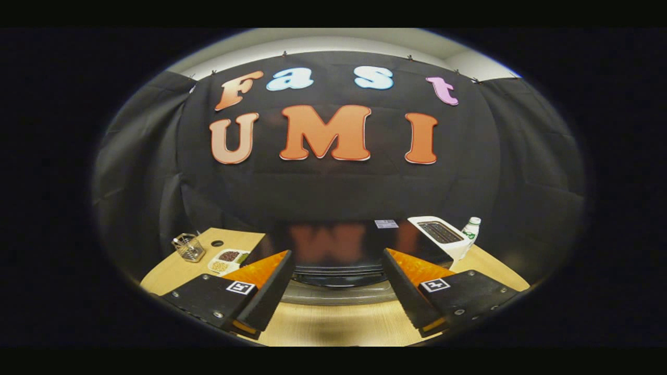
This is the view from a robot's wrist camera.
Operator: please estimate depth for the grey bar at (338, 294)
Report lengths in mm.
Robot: ~311 millimeters
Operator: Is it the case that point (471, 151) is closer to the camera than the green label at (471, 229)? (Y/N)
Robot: N
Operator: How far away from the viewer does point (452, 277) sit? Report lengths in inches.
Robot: ~2.9 inches
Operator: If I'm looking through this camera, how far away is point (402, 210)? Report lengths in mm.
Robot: ~761 millimeters
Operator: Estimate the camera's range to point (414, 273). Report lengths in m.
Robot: ~0.100 meters
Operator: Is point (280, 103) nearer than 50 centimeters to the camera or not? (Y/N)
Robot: N
